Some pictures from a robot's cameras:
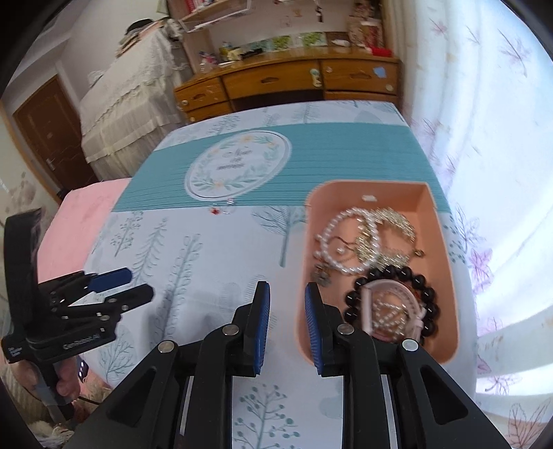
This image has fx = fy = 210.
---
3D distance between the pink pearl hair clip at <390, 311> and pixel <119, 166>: 82.6 inches
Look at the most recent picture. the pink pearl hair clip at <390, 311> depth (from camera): 6.3 inches
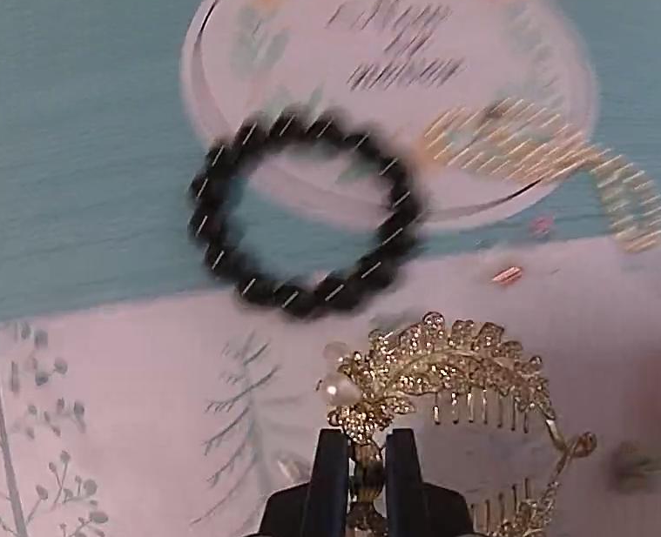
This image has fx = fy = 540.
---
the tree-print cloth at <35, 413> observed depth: 7.1 inches
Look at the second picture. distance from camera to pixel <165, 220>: 8.3 inches
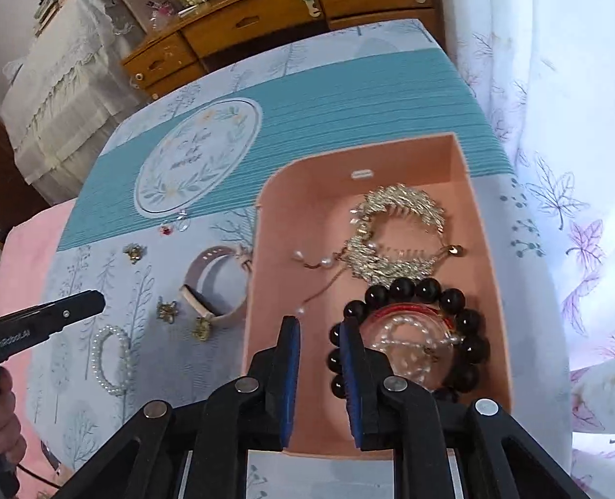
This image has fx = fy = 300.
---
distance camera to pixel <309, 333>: 7.4 inches
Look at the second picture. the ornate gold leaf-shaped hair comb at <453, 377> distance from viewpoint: 5.0 inches
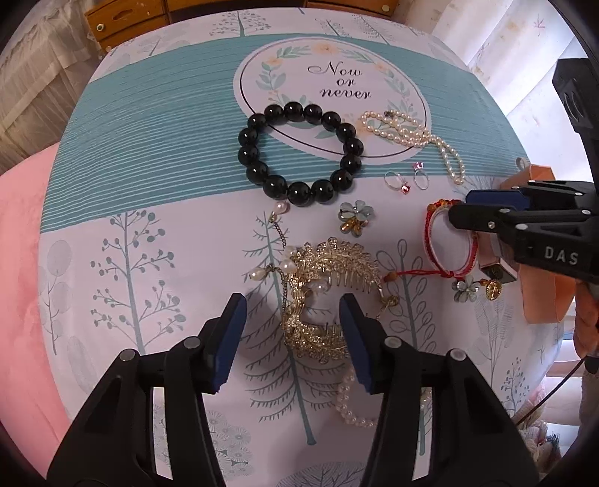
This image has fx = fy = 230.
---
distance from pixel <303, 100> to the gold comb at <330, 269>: 5.7 inches
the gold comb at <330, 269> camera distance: 5.3 inches
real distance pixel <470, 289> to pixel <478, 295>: 0.5 inches
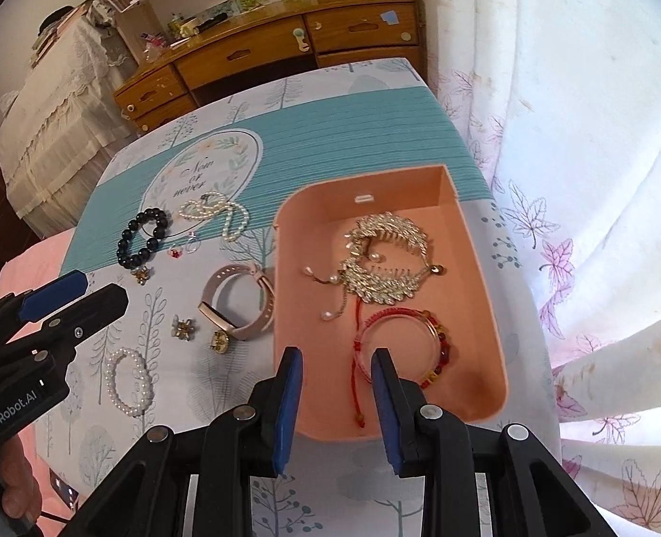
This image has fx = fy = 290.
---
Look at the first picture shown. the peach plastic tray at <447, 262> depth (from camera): 5.3 inches
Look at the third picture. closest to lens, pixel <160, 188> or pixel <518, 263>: pixel <518, 263>
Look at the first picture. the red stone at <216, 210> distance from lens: 11.9 inches
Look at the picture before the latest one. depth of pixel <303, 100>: 7.0 inches
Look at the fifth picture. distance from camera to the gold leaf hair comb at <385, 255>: 9.0 inches
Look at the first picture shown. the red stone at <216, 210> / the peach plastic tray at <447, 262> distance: 11.4 inches
